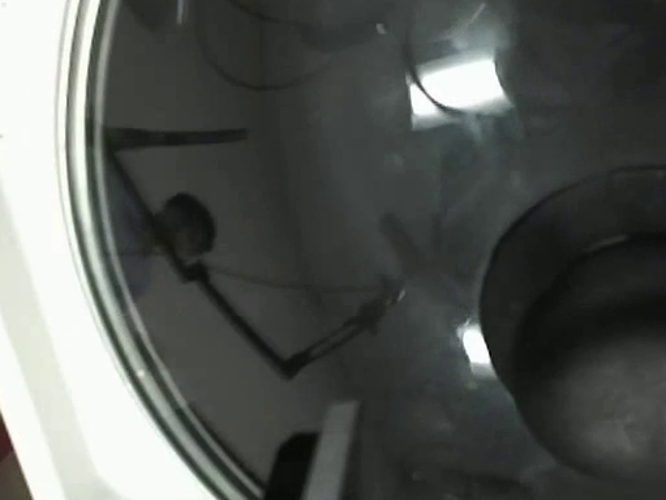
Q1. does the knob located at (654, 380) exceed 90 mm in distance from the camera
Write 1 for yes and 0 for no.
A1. 1

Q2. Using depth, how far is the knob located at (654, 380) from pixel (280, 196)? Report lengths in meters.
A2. about 0.175 m

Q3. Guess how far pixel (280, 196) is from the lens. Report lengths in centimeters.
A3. about 30.6 cm

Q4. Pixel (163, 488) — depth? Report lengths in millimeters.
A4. about 414 mm

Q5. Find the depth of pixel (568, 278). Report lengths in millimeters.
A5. about 161 mm

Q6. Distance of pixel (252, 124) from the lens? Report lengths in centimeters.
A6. about 29.8 cm

